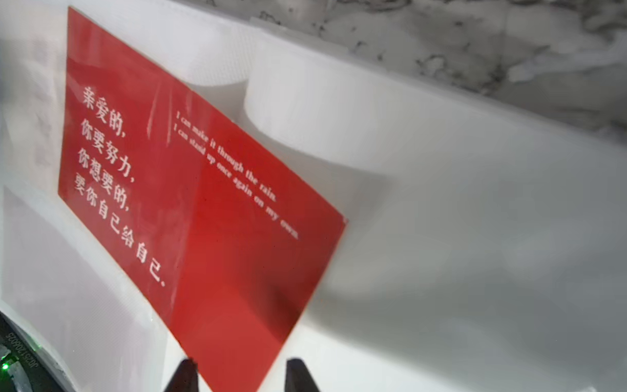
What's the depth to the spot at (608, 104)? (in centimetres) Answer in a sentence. In camera coordinates, the spot at (608, 104) has a depth of 9.5 cm.
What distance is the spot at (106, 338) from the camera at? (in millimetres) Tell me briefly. The spot at (106, 338) is at a depth of 177 mm.
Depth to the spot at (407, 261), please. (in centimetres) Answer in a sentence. The spot at (407, 261) lies at roughly 10.9 cm from the camera.
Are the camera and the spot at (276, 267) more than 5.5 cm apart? Yes
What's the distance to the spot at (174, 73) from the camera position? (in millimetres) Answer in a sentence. The spot at (174, 73) has a depth from the camera of 119 mm.
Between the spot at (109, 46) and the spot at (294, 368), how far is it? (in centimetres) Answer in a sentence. The vector from the spot at (294, 368) to the spot at (109, 46) has a length of 13.2 cm.
